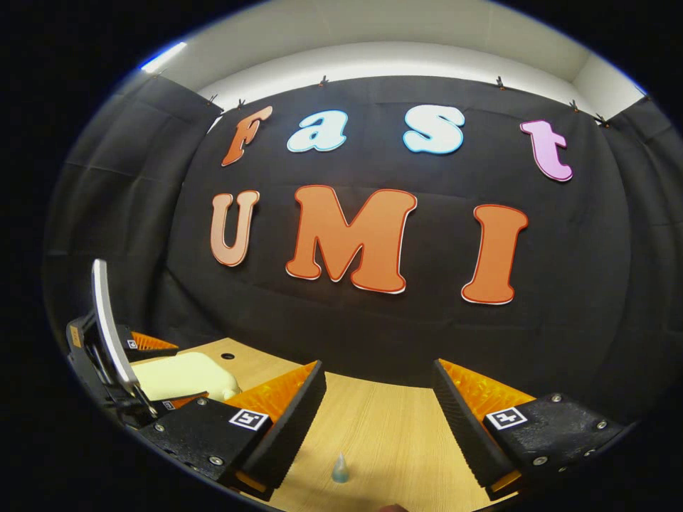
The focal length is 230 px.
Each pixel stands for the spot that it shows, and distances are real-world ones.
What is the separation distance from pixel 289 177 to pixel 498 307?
766 millimetres

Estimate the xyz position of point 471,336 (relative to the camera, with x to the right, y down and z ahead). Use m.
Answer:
(0.344, 0.248, 0.511)

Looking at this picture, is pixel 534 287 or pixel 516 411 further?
pixel 534 287

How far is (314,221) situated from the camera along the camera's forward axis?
2.120 ft

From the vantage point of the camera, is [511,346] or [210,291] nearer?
[511,346]

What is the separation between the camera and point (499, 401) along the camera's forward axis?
6.8 cm

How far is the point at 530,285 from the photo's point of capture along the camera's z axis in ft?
1.464

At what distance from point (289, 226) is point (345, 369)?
54.8 centimetres

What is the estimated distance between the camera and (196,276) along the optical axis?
0.837 meters

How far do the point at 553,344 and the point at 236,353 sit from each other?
109.7 centimetres

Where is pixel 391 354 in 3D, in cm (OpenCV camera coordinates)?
(13.8, 32.9, 60.3)

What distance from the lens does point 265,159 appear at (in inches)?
29.92

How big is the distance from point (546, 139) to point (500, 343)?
75.0 cm

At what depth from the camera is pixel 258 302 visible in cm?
73.5

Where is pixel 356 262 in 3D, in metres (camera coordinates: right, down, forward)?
(0.040, 0.018, 0.599)

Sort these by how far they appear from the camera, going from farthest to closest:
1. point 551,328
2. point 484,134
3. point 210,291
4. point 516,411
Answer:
point 210,291 → point 484,134 → point 551,328 → point 516,411

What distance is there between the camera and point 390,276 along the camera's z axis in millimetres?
570

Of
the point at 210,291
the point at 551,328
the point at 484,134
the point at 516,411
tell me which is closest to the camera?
the point at 516,411

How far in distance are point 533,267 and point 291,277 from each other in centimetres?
69.5

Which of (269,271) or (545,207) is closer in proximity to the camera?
(545,207)

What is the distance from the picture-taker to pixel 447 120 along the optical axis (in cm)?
53.8

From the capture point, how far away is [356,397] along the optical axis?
1.843ft

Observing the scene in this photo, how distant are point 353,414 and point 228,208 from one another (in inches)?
34.50
